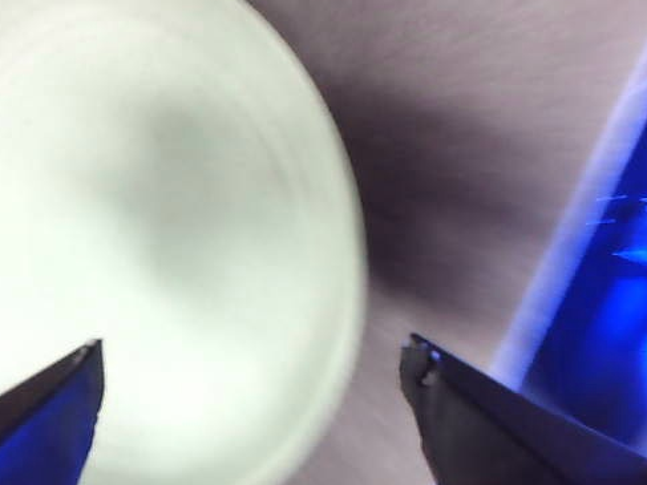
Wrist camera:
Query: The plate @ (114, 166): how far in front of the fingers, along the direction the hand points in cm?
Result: Roughly 9.2 cm ahead of the tips.
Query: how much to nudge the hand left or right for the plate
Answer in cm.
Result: Approximately 4.9 cm to the left.
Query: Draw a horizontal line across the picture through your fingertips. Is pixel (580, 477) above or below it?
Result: Pixel (580, 477) appears below the fingertips in the picture.
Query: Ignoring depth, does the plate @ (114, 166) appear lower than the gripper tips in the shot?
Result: No.
